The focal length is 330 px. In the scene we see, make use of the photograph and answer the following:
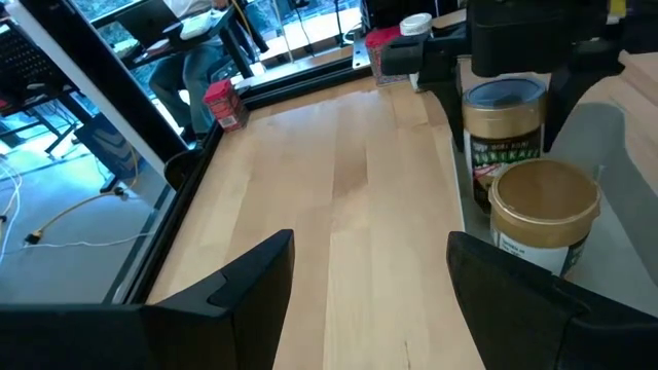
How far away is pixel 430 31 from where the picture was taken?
1.549 ft

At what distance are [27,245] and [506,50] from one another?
3.24 m

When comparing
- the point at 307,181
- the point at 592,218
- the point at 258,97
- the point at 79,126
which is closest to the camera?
the point at 592,218

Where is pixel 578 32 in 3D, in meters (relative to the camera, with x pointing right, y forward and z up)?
(0.125, 0.166, 0.079)

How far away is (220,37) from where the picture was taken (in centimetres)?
205.0

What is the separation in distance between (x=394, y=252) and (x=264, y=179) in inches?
9.66

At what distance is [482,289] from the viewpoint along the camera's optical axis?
8.3cm

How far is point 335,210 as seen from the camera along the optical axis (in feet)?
1.34

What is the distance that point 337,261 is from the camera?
357 mm

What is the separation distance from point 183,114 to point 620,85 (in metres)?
2.64

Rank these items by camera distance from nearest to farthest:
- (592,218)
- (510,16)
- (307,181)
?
1. (510,16)
2. (592,218)
3. (307,181)

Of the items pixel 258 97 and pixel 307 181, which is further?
pixel 258 97

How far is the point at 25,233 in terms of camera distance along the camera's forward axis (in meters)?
2.52

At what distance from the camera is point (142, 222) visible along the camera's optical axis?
2140mm

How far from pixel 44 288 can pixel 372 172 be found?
7.987ft

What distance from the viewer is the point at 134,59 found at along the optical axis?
188.5 cm

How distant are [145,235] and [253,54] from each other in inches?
61.85

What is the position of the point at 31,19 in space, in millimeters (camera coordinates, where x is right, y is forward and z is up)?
(-860, 945, 485)

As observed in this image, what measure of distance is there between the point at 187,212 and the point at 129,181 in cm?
250.0

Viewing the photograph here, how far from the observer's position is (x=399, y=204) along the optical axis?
0.39 m

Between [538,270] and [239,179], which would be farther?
[239,179]

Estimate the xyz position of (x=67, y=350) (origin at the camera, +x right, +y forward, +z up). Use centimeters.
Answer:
(-3.0, 3.7, -1.8)

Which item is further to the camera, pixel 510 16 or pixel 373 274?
pixel 373 274
